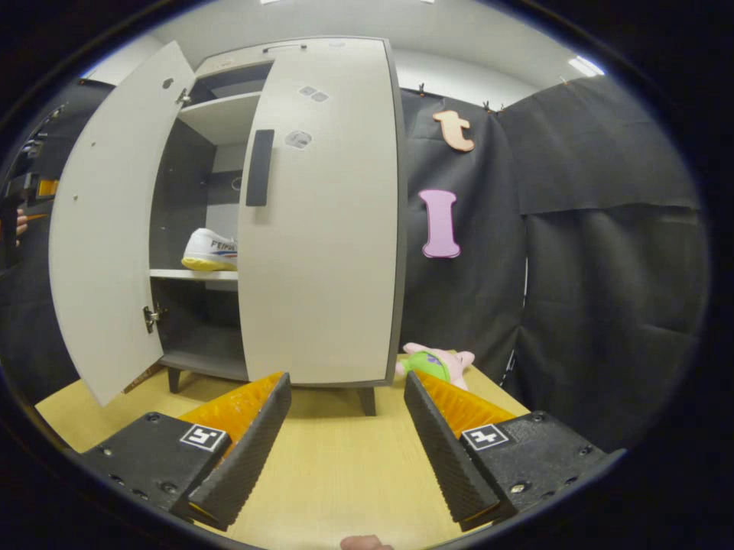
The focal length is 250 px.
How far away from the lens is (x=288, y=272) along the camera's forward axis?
35.6cm

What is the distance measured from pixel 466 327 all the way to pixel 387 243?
76.5 centimetres

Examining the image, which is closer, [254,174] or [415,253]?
[254,174]

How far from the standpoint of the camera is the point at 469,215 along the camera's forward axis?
36.48 inches

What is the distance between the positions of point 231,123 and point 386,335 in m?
0.704

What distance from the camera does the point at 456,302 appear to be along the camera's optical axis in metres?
0.950

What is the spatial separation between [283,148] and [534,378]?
126.8 cm

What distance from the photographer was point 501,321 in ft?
3.178

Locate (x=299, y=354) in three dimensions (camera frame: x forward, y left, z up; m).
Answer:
(0.371, 0.109, -0.149)

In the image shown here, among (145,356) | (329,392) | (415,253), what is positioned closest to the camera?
(145,356)

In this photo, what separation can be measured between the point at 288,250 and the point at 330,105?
311 mm

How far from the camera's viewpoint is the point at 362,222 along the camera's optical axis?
1.226 ft

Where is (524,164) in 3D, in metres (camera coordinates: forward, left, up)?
(0.840, -0.741, 0.573)

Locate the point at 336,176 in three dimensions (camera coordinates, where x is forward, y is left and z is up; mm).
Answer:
(354, 45, 175)

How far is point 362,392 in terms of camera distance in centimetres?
41.7

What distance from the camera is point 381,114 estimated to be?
0.358 metres

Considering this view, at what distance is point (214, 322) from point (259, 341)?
326mm

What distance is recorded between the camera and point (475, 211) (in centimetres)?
93.3

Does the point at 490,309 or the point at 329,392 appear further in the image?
the point at 490,309

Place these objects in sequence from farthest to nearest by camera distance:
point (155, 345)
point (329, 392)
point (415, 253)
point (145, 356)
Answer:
point (415, 253) → point (329, 392) → point (155, 345) → point (145, 356)

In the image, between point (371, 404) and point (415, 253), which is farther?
point (415, 253)

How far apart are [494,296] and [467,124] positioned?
940mm

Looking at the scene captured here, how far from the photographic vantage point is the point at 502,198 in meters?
0.923
